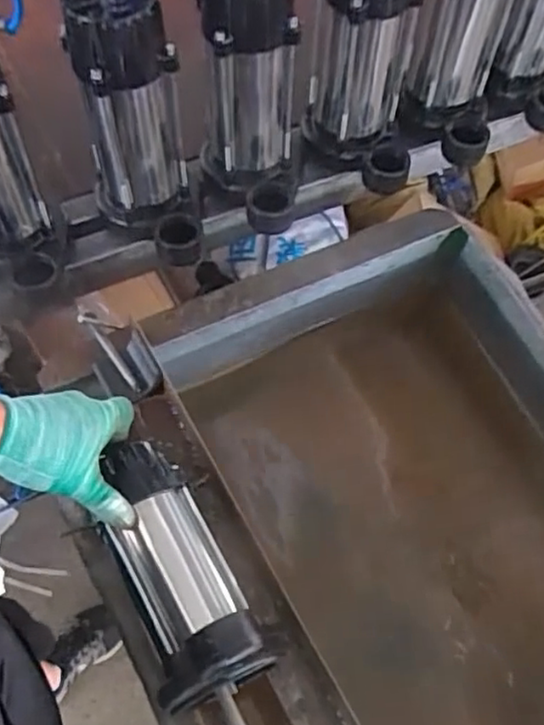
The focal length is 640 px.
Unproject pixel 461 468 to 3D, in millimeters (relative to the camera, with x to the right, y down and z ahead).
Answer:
(255, 153, 848)

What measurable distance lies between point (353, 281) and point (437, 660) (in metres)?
0.481

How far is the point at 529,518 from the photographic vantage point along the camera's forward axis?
78.5 cm

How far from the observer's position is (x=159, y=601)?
50.1cm

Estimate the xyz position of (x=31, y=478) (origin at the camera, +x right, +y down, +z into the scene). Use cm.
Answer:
(-18.5, 9.4, 48.2)

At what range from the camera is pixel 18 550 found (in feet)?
4.437

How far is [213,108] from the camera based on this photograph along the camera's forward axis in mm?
800

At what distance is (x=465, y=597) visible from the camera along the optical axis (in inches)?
30.25

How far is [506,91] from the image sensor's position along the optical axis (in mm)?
938

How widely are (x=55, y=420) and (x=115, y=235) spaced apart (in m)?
0.356

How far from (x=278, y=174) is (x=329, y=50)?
136 mm

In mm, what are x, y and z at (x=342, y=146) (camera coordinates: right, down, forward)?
(85, -243, 867)

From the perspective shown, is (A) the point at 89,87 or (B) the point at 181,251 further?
(B) the point at 181,251

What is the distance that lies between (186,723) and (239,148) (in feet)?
2.178

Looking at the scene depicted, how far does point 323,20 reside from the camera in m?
0.790

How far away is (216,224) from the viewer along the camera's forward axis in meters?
0.847

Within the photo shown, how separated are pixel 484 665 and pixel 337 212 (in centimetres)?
114.7

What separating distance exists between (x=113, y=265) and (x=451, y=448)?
19.44 inches

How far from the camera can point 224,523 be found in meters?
0.629
